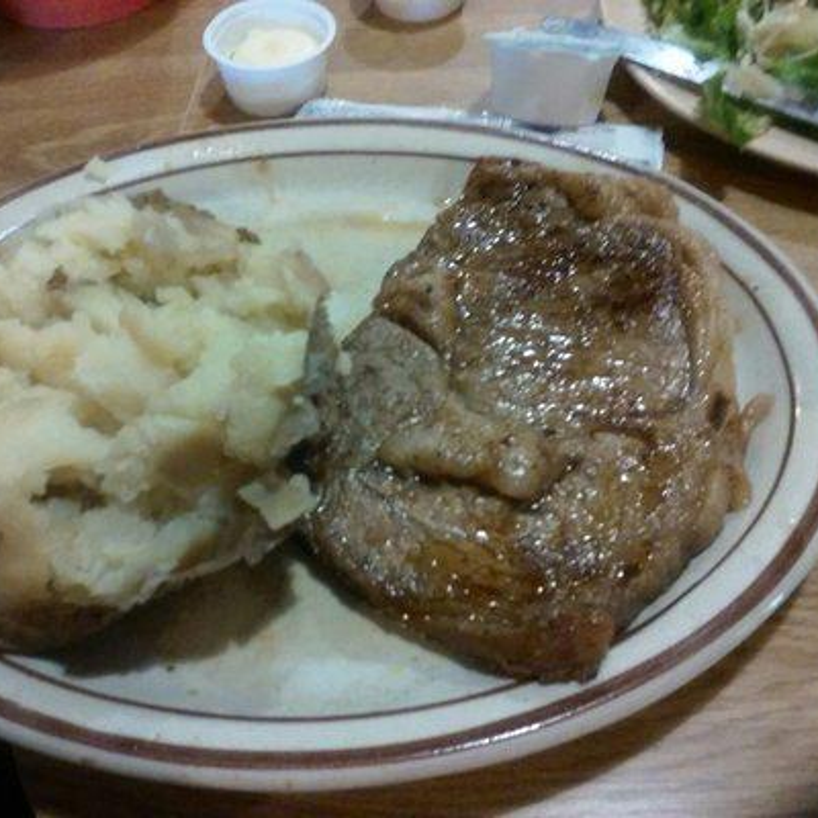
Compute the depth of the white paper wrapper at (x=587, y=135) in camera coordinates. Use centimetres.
Roughly 70.1 centimetres.
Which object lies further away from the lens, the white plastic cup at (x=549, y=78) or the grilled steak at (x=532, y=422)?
The white plastic cup is more distant.
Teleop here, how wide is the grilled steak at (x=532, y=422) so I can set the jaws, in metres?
0.144 metres or so.
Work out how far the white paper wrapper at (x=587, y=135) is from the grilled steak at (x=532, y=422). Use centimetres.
Straight line: 20.7 centimetres.
